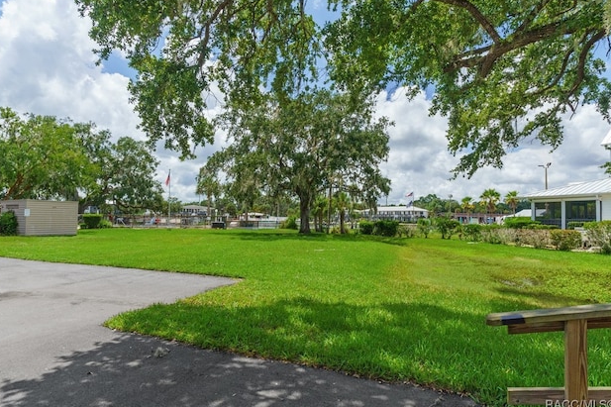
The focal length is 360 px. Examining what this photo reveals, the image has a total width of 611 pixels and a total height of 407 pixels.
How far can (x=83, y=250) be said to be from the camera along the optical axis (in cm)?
1277

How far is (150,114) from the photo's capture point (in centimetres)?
567

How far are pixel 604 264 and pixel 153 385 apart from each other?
13.8 metres

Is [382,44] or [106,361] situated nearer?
[106,361]

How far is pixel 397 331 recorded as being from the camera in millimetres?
4149

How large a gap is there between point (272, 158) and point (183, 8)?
57.9 feet

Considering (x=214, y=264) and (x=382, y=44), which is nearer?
(x=382, y=44)

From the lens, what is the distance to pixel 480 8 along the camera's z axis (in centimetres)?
689

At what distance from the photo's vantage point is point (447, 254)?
14967 millimetres

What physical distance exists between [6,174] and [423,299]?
88.5 feet

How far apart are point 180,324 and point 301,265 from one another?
17.8 feet

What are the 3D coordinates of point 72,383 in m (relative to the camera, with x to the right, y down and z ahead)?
(-1.93, 1.49, 2.93)

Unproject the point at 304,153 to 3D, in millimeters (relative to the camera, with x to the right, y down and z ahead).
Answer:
(-71, -3201, 23196)

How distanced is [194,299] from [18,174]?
2487 centimetres

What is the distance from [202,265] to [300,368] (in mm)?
6621

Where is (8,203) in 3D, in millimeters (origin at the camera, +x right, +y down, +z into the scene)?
(-18207, 6, 21726)

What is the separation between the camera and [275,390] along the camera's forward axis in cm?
285

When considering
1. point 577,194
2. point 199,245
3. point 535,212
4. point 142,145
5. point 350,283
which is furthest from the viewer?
point 142,145

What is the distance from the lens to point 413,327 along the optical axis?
435 cm

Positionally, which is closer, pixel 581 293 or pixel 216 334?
pixel 216 334

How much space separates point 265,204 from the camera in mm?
26253

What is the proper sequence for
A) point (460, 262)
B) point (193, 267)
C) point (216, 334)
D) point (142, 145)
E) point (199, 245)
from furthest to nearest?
point (142, 145), point (199, 245), point (460, 262), point (193, 267), point (216, 334)

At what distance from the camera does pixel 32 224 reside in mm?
21173
